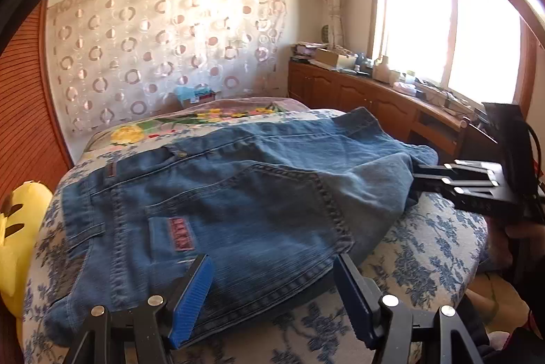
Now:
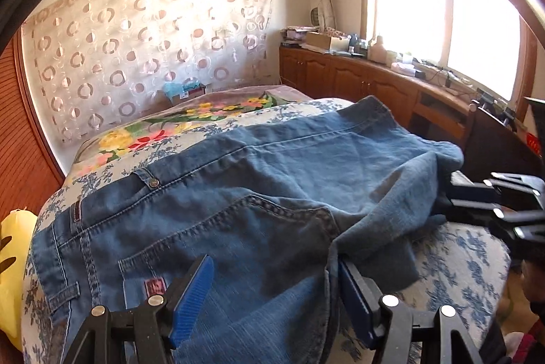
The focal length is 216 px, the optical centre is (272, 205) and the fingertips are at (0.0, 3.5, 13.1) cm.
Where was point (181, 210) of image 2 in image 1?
[202, 175]
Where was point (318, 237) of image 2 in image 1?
[310, 192]
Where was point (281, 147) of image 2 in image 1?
[282, 139]
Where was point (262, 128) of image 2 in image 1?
[268, 125]
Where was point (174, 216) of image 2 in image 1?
[196, 179]
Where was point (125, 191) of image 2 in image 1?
[156, 158]
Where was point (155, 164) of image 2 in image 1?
[182, 142]
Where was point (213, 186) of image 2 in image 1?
[228, 161]
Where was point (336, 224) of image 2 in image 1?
[324, 183]
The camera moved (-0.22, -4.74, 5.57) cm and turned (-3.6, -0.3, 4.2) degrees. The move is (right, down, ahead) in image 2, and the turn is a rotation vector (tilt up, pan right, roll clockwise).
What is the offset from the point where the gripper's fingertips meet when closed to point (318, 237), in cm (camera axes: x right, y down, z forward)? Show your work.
Match in image 1: (310, 192)
Lens distortion: small
Corrected for the turn = (310, 192) rotated by (3.6, 0.3, -4.2) degrees = (310, 175)
Disparity in y = 175 - 237 = -62 px
Pixels from centre = 175 - 205 = -30 px
Depth = (focal length * move down - pixels from centre * move ahead) / disparity = (216 * (-4.74) - (-30) * 5.57) / (-62) = (-1023.84 - (-167.1)) / (-62) = -856.74 / (-62) = 13.8 cm
Right of the camera = (x - centre x) * depth / focal length = (318 - 272) * 13.8 / 216 = 2.9 cm
Down from the camera = (y - centre y) * depth / focal length = (237 - 205) * 13.8 / 216 = 2.0 cm
Offset = (right, down, depth) - fingertips = (2.9, 2.0, 13.8) - (0.0, 3.5, 13.1) = (2.9, -1.5, 0.7) cm
Between the fingers? maybe
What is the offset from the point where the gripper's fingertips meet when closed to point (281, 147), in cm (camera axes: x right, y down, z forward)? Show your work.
Match in image 1: (282, 139)
Lens distortion: small
Corrected for the turn = (282, 139) rotated by (3.6, 0.3, -4.2) degrees = (278, 123)
Disparity in y = 123 - 147 = -24 px
Pixels from centre = 123 - 205 = -82 px
Depth = (focal length * move down - pixels from centre * move ahead) / disparity = (216 * (-4.74) - (-82) * 5.57) / (-24) = (-1023.84 - (-456.74)) / (-24) = -567.1 / (-24) = 23.6 cm
Right of the camera = (x - centre x) * depth / focal length = (281 - 272) * 23.6 / 216 = 1.0 cm
Down from the camera = (y - centre y) * depth / focal length = (147 - 205) * 23.6 / 216 = -6.3 cm
Offset = (right, down, depth) - fingertips = (1.0, -6.3, 23.6) - (0.0, 3.5, 13.1) = (1.0, -9.8, 10.5) cm
Between the fingers? no
